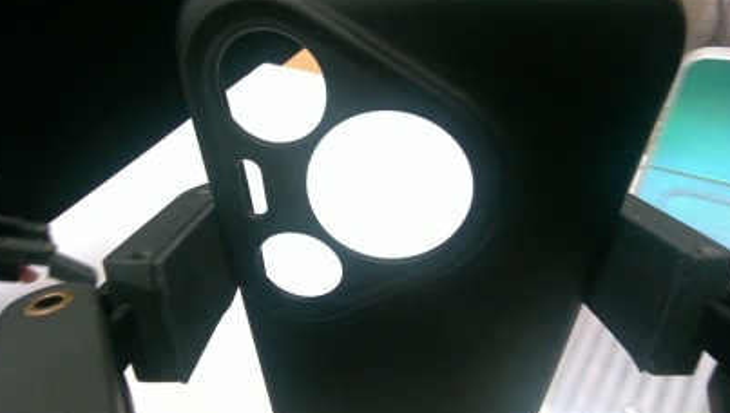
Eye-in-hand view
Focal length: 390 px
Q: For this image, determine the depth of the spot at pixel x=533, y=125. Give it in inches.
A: 2.7 inches
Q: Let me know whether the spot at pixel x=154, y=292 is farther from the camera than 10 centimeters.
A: nope
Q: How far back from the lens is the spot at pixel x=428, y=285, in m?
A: 0.083 meters
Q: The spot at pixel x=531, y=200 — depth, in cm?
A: 7.5 centimeters
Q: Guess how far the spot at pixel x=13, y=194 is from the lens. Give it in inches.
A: 28.6 inches
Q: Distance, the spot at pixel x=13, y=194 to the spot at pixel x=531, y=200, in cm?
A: 94.1 centimeters
